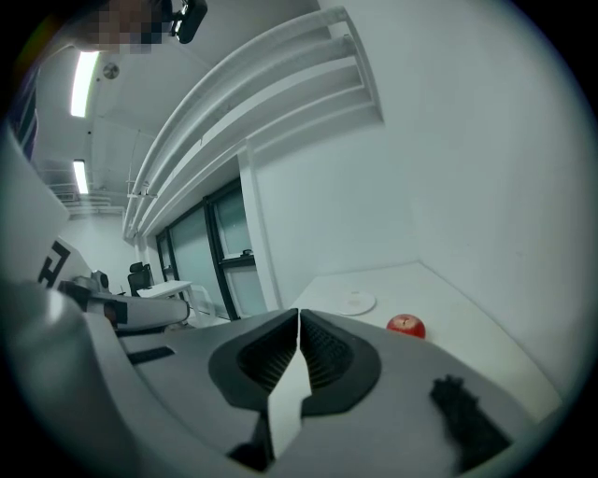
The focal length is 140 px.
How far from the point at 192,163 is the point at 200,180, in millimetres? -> about 238 mm
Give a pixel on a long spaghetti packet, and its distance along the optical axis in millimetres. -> not in view
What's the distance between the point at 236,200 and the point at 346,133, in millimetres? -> about 1280 mm
